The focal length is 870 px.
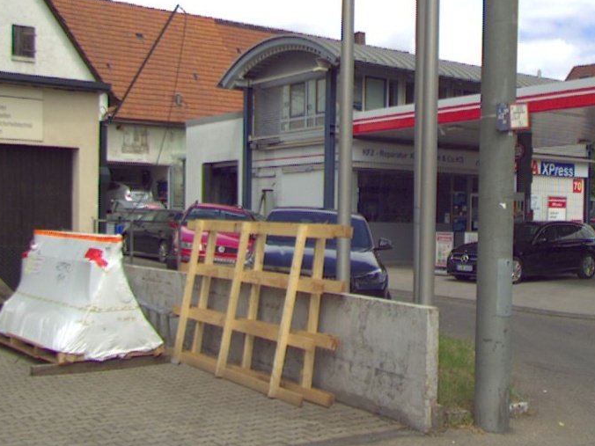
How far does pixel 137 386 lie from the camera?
814 cm

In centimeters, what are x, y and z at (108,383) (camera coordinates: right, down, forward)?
(-177, 145, 825)

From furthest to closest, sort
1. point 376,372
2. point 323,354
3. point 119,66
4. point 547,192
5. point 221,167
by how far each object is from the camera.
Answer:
point 119,66, point 221,167, point 547,192, point 323,354, point 376,372

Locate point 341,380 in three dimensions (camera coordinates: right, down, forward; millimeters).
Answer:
(389, 1336, 7645)

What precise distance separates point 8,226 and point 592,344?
27.1 ft

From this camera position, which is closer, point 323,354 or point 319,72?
point 323,354

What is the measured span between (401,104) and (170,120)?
51.1 ft

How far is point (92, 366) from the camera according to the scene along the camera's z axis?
892 cm

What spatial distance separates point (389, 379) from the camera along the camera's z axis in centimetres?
707

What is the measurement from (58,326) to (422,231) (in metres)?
4.08

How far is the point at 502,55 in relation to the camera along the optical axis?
664 centimetres

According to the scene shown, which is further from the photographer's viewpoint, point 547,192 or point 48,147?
point 547,192

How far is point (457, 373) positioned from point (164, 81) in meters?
35.6

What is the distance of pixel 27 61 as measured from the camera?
31.7 meters

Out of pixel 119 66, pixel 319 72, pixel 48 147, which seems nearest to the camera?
pixel 48 147

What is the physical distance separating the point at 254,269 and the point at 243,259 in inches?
6.9

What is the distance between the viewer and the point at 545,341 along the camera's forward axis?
11.3 metres

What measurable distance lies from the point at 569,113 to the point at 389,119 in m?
5.25

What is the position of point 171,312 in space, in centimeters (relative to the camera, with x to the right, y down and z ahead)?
(-143, 99, 996)

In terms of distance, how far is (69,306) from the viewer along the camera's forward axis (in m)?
9.08

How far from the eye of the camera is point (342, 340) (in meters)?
7.54

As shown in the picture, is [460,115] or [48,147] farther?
[460,115]

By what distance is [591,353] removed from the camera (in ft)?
35.1
